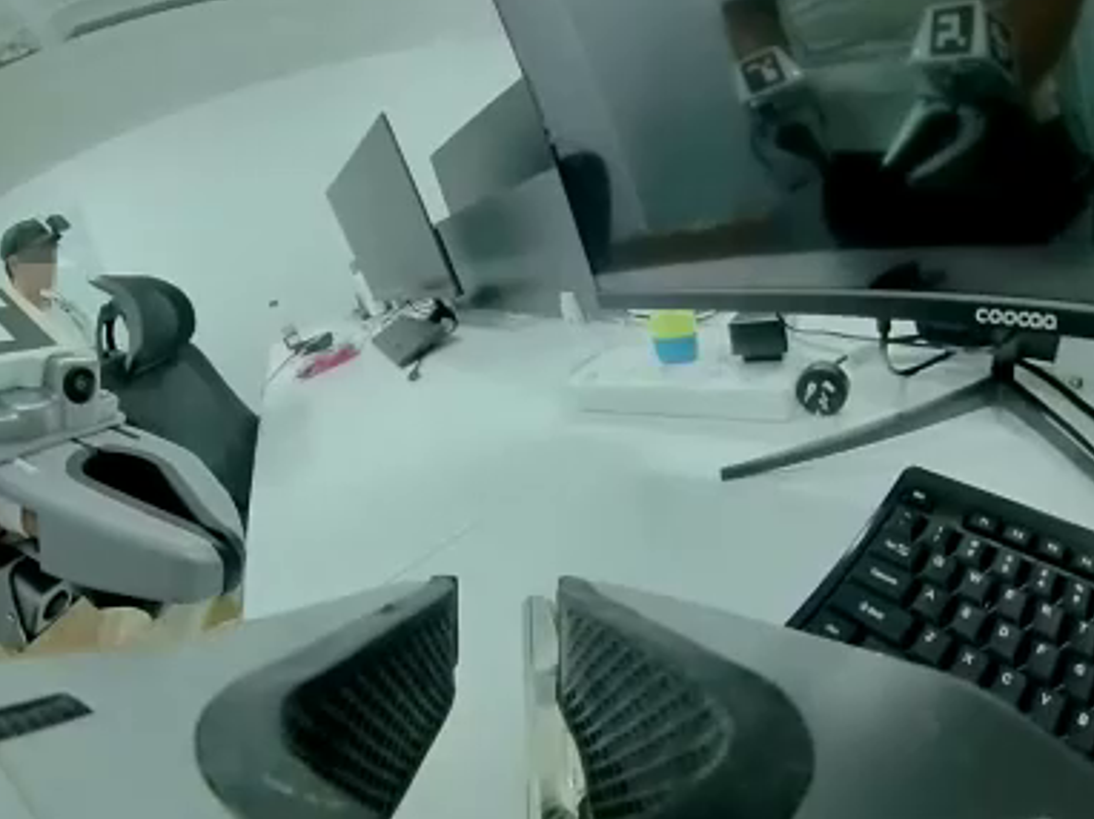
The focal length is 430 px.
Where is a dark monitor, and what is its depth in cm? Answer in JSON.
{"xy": [399, 256], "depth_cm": 96.1}
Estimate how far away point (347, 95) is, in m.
2.837
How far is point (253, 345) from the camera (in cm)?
265.0
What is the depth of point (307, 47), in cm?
265.9
